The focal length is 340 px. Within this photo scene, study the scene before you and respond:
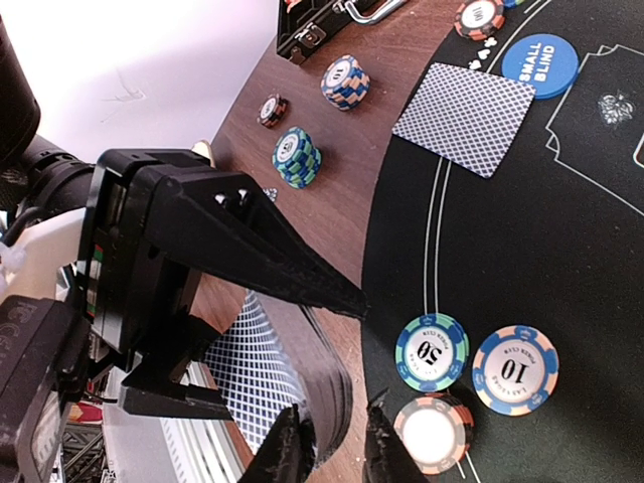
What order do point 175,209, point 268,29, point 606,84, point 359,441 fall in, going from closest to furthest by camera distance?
point 175,209, point 606,84, point 359,441, point 268,29

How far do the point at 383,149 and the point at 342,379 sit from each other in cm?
18.3

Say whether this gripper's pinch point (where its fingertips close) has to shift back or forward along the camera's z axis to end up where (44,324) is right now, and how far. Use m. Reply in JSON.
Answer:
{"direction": "back", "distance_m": 0.032}

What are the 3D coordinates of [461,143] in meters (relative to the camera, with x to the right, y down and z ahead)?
(0.079, -0.056, 0.185)

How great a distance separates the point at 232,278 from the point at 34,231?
0.07 meters

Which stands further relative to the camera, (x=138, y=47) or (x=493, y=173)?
(x=138, y=47)

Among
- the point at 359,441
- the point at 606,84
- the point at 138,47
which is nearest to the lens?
the point at 606,84

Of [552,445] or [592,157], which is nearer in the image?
[552,445]

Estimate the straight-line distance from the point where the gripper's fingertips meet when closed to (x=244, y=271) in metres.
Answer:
0.05

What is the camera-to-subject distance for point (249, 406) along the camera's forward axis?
0.11 m

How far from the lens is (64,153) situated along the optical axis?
0.13 meters

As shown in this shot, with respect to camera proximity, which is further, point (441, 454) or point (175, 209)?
point (441, 454)

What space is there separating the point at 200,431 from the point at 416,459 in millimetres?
266

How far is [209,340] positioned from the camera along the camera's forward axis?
0.15 m

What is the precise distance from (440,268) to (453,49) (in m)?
0.15

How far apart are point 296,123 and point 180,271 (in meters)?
0.23

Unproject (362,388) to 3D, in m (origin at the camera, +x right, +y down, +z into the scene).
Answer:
(0.022, 0.091, 0.193)

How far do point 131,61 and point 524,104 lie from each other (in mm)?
523

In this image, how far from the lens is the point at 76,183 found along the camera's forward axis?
116 millimetres

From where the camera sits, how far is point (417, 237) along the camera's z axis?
193 millimetres

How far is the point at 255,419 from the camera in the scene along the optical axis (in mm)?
106

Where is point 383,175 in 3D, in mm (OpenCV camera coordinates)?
(38, -42, 223)

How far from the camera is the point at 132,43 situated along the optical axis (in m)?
0.40

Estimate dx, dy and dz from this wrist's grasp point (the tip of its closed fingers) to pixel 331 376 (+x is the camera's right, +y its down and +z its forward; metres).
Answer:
(0.000, -0.019, -0.008)

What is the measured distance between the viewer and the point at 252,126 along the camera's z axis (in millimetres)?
404

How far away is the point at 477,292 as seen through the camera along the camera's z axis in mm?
158

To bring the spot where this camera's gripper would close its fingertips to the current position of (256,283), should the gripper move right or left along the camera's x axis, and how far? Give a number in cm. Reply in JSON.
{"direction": "left", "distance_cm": 2.4}
